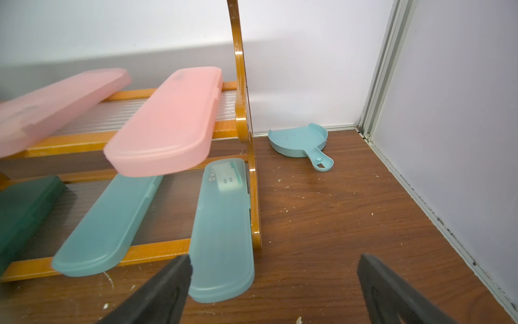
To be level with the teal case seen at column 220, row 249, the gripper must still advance 87 mm.
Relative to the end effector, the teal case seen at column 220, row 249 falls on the left.
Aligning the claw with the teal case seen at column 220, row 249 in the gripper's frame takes 56 mm to the left and 93 mm down.
